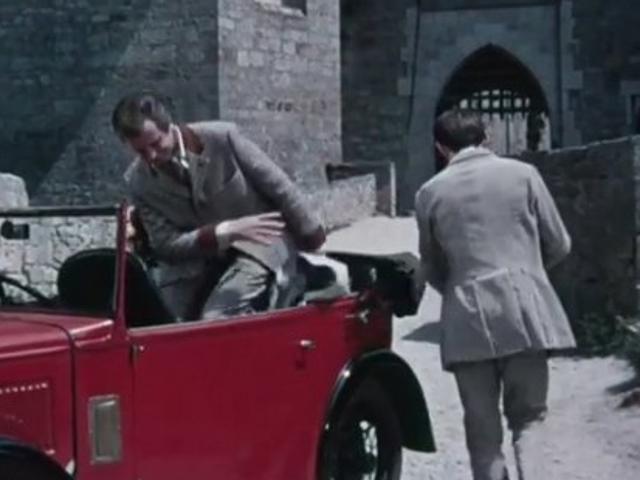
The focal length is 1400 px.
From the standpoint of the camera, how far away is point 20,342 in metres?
4.24

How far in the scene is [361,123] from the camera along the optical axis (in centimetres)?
2307

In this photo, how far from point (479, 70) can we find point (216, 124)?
1930 centimetres

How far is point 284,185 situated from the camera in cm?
546

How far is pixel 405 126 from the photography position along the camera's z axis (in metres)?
23.0

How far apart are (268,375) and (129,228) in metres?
0.84

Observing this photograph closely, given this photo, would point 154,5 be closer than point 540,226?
No

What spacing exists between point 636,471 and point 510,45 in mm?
17024

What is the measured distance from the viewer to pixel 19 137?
60.2 feet

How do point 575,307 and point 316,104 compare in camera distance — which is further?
point 316,104

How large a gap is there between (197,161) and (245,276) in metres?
0.49

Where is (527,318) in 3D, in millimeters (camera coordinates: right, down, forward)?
(764, 288, 5217)

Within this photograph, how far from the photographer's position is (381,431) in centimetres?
595

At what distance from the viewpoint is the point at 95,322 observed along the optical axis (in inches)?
177

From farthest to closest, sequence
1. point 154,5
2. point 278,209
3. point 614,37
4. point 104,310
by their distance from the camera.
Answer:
point 614,37
point 154,5
point 278,209
point 104,310

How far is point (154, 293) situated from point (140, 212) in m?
0.84

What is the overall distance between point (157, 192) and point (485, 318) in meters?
1.36

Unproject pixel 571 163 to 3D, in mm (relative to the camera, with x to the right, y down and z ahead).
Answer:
(1702, -522, 9613)

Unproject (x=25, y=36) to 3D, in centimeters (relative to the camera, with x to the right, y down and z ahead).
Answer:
(-388, -269, 1831)

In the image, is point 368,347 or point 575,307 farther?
point 575,307

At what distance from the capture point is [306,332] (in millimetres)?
5377

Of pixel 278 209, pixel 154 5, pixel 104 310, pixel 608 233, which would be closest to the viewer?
pixel 104 310

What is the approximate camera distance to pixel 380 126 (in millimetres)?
23053
